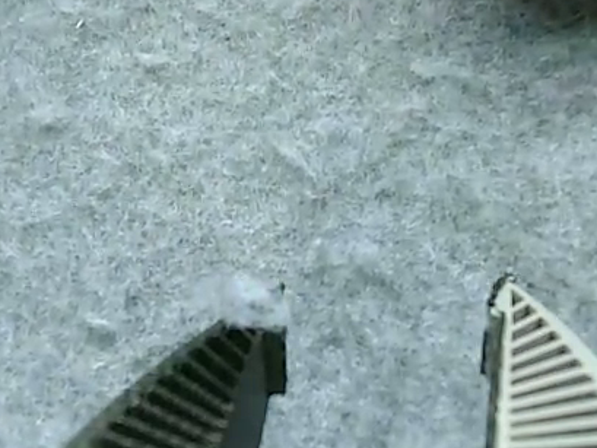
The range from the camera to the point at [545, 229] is 0.147 metres.
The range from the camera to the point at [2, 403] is 0.166 metres.
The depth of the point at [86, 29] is 0.186 metres.
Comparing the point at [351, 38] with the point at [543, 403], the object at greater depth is the point at [351, 38].
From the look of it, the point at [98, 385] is 0.161 metres from the camera.
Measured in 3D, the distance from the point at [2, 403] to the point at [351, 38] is 0.125 metres.
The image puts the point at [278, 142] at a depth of 0.165 metres.
